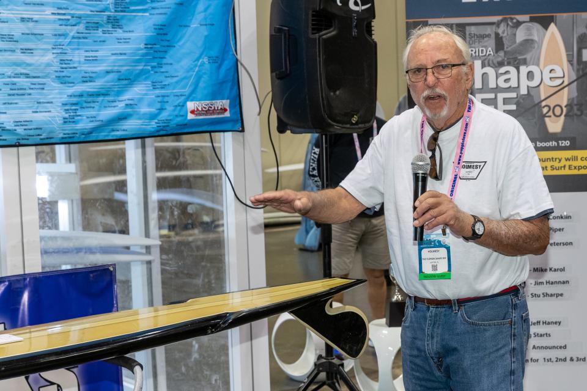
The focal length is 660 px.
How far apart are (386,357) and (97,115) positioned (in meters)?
1.93

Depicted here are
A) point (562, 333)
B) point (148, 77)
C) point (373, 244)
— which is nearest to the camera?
point (148, 77)

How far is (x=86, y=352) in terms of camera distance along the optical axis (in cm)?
152

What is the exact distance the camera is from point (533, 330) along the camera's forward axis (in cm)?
329

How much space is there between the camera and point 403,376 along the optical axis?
6.82ft

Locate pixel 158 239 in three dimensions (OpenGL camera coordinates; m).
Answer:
(-0.59, -0.19, -2.86)

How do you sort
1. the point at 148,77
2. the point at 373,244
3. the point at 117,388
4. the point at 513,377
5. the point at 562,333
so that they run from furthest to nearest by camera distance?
the point at 373,244
the point at 562,333
the point at 148,77
the point at 117,388
the point at 513,377

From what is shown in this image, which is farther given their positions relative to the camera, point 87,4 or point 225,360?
point 225,360

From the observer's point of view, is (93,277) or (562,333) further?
(562,333)

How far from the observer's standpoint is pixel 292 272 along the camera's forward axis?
7133 mm

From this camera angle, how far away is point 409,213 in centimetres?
196

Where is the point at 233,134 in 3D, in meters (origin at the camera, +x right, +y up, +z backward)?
(-0.27, 0.27, -2.92)

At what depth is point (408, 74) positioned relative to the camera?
1.98 metres

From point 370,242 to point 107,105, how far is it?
2.16 metres

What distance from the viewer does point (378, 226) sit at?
4.17 m

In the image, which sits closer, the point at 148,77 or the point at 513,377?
the point at 513,377

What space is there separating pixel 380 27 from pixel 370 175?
6001 mm

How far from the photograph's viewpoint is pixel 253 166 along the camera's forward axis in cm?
298

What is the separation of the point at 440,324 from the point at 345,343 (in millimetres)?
399

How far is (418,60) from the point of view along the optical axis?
6.37ft

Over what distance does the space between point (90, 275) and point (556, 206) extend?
7.41ft

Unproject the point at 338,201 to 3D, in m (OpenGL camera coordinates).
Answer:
(0.15, -0.02, -2.17)

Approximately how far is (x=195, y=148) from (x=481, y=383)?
1.63 m
